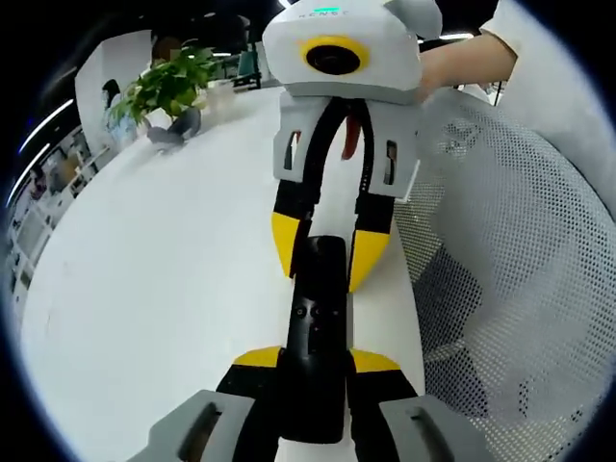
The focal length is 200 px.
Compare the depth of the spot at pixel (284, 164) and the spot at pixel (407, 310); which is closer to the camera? That would be the spot at pixel (284, 164).
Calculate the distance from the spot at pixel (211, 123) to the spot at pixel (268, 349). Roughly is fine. 631 mm
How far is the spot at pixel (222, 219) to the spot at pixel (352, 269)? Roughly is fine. About 155 mm apart.
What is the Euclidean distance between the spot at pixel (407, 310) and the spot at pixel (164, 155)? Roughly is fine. I get 594 mm.
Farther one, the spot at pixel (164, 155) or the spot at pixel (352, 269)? The spot at pixel (164, 155) is more distant.
